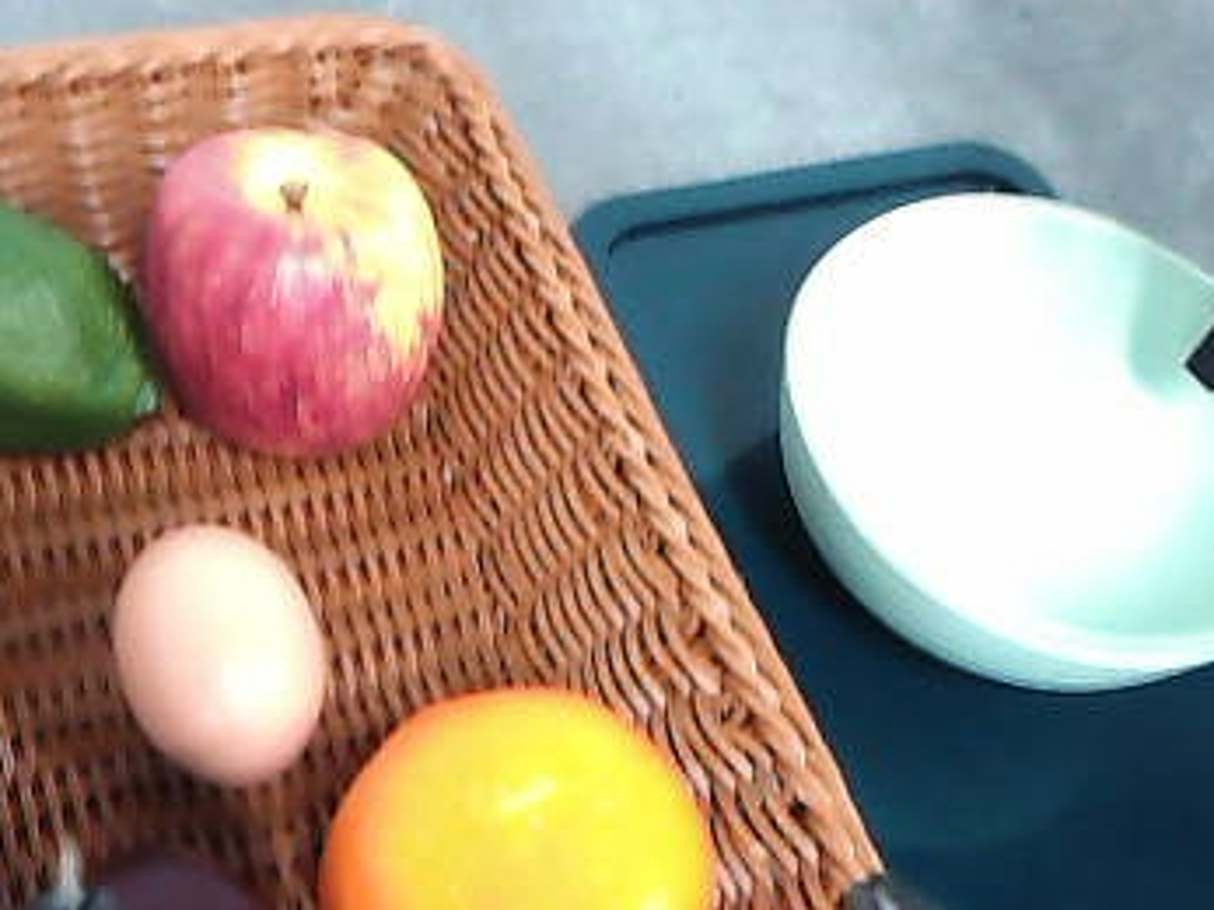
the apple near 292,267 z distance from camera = 35cm
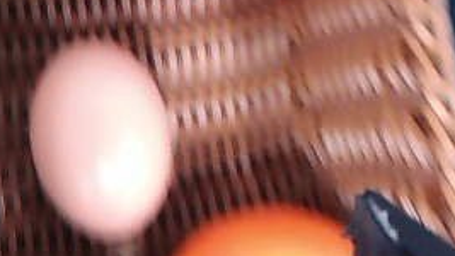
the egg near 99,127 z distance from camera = 23cm
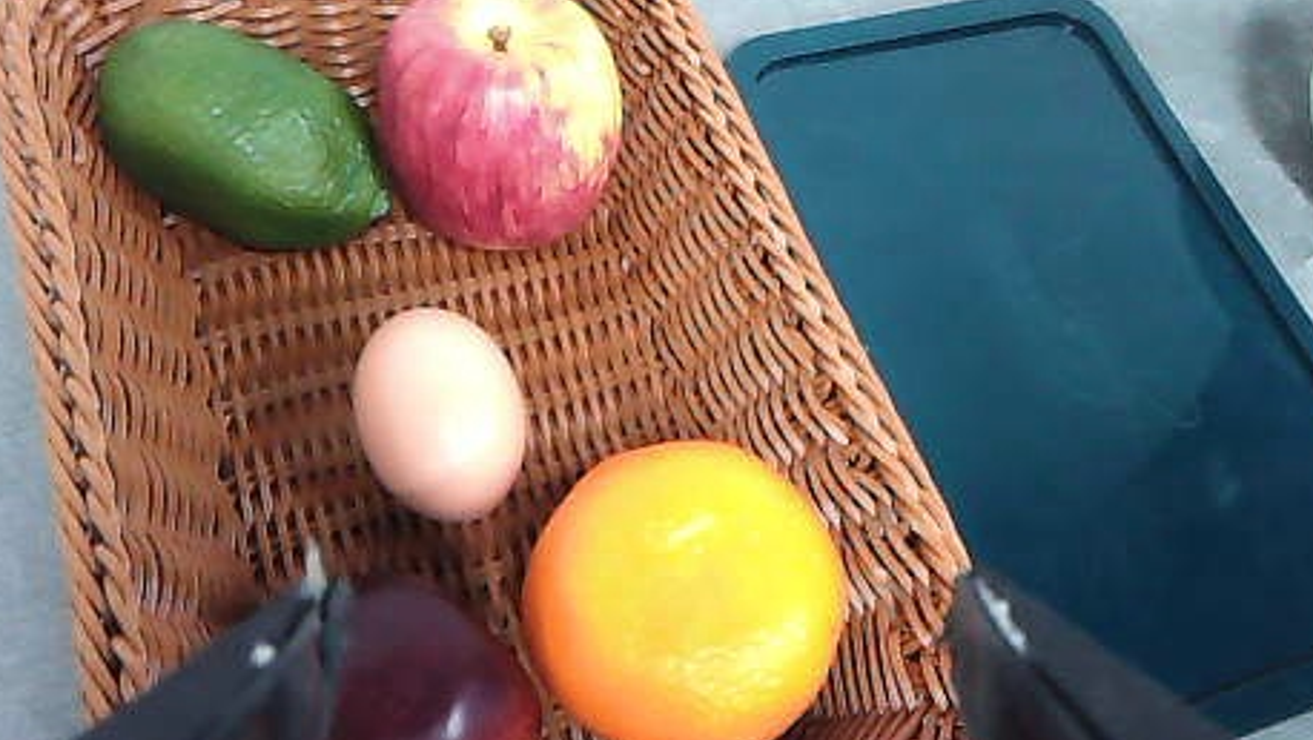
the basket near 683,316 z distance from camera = 39cm
